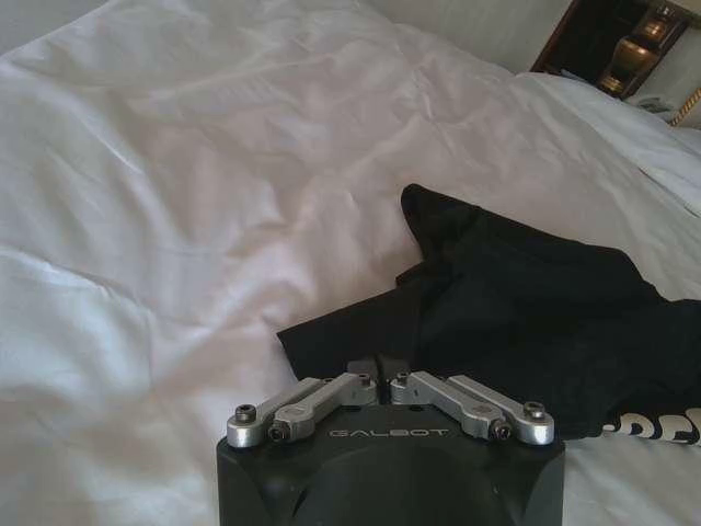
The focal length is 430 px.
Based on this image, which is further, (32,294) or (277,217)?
(277,217)

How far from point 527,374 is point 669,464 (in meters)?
0.119

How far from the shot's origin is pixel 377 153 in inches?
20.33

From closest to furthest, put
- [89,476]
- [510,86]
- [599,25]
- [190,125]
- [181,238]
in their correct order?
[89,476] < [181,238] < [190,125] < [510,86] < [599,25]

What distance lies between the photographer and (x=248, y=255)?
0.306 meters

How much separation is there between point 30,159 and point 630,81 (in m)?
2.757

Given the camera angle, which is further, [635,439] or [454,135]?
[454,135]

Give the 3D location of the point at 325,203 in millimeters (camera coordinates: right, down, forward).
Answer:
(-23, -56, 374)

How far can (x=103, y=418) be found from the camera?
0.654 feet

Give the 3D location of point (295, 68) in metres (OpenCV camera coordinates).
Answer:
(-0.083, -0.292, 0.630)

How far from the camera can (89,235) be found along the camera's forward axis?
0.243 m

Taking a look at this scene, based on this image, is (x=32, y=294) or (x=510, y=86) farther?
(x=510, y=86)

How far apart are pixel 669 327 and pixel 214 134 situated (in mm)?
475

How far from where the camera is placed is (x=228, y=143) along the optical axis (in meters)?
0.392

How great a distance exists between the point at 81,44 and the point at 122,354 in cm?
34.3

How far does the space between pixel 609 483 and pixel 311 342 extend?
207 mm

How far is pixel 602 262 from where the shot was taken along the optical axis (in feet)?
1.437

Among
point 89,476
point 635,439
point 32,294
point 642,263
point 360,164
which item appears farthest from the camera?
point 642,263

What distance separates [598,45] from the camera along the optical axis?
121.85 inches

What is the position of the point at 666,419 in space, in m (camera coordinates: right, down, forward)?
(0.243, 0.117, 0.332)

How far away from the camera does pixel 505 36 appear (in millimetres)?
3311

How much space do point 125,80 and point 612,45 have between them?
3.586m

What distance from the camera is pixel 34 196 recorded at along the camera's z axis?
237 mm
